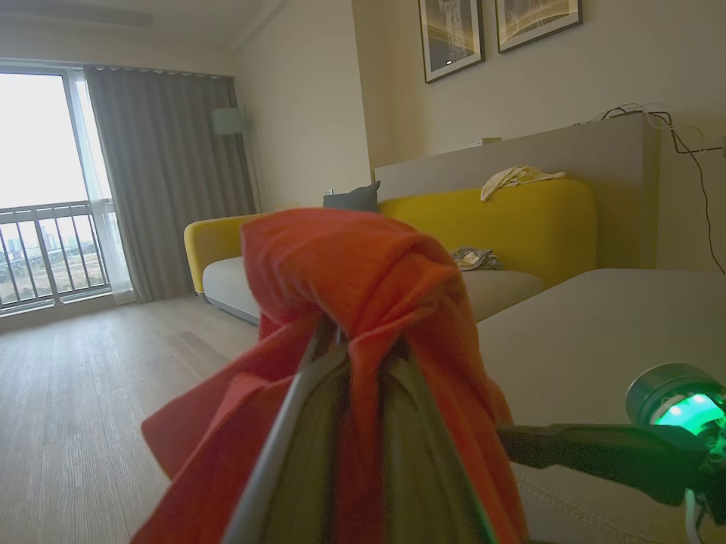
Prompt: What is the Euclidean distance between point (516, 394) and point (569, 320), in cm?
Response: 32.2

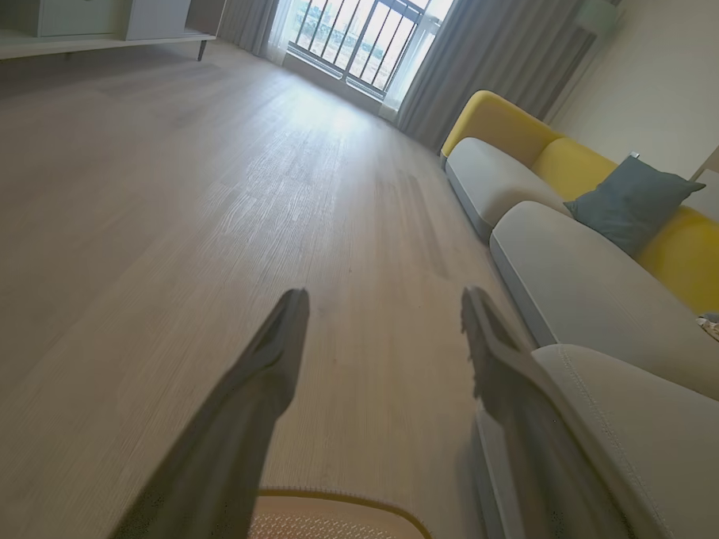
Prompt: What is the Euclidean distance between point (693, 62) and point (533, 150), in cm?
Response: 99.9

